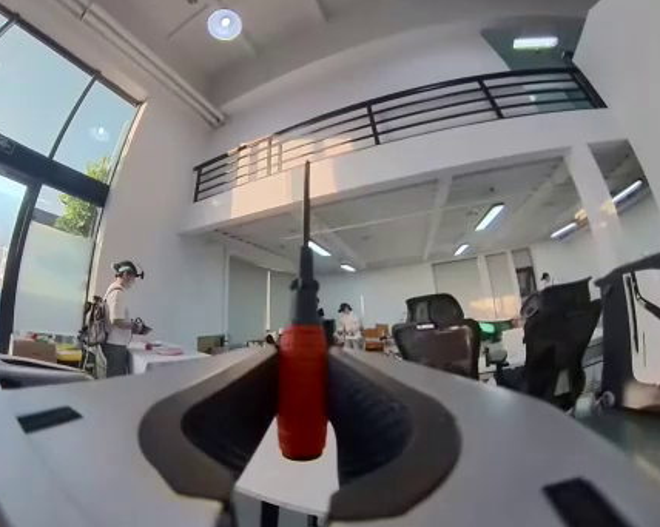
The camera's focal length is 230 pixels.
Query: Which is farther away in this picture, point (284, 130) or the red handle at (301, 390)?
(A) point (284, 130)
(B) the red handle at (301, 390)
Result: A
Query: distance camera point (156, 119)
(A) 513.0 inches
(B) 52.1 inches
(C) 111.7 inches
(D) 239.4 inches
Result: C
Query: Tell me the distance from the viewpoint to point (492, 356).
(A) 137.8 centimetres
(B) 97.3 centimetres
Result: A
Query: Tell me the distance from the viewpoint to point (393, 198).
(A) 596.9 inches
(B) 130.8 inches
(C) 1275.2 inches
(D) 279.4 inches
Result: B
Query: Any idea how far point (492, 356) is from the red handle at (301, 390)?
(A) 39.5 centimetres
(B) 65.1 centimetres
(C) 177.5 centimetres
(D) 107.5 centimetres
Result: C
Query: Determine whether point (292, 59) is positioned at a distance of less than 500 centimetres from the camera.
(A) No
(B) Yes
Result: B
